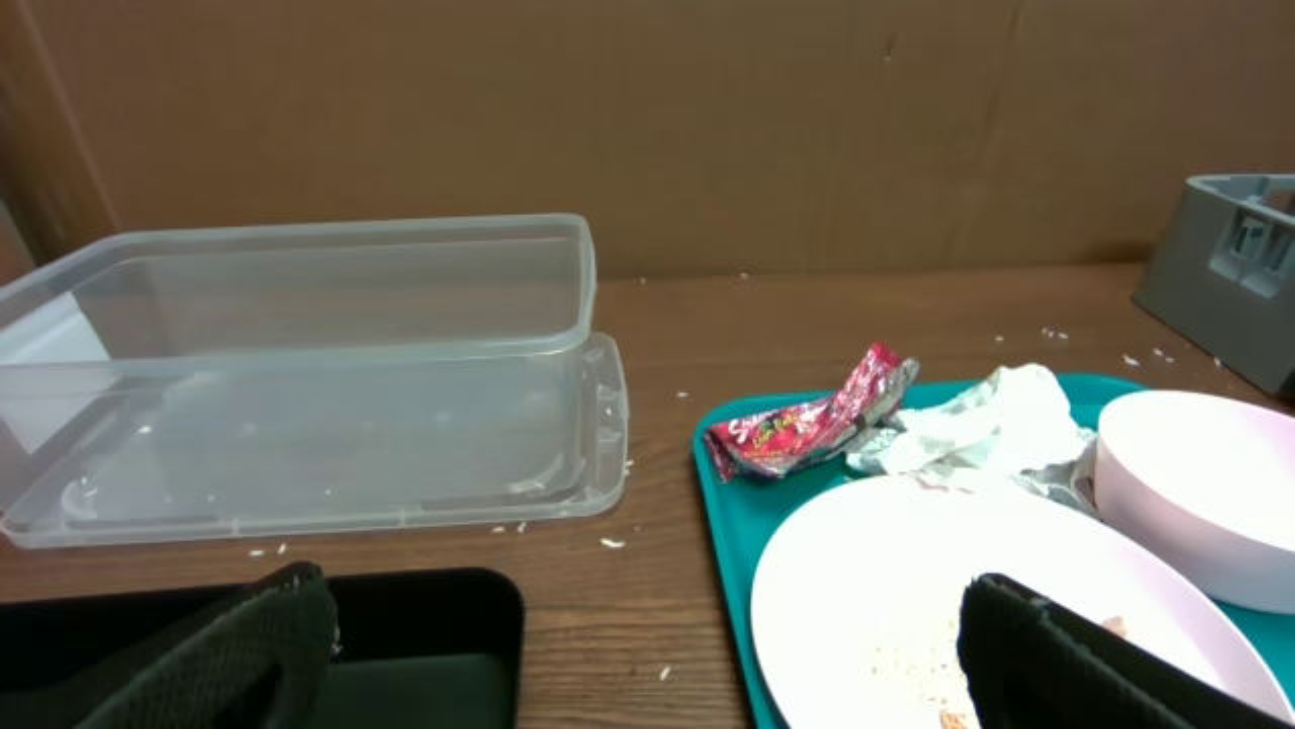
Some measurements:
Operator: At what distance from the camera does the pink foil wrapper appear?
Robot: It's 36.4 centimeters away.
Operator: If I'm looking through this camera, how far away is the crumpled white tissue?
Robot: Roughly 35.3 centimeters from the viewpoint.
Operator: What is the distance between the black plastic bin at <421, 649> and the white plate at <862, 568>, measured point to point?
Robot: Estimated: 19.5 centimeters.
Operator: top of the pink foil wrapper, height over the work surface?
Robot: Its top is 4.5 centimeters up.
